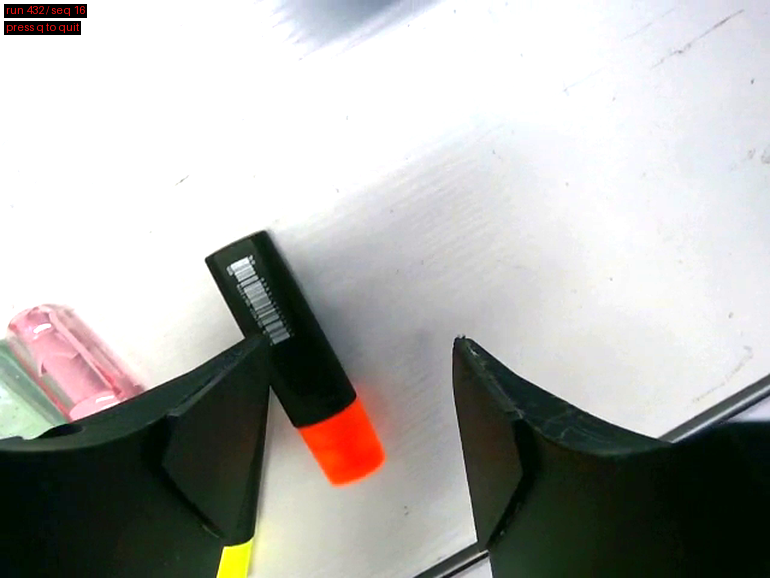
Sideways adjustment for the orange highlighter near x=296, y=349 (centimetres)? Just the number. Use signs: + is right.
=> -2
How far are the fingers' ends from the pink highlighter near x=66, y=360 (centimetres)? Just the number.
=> 10
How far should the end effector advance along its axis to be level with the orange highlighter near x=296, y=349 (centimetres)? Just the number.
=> 1
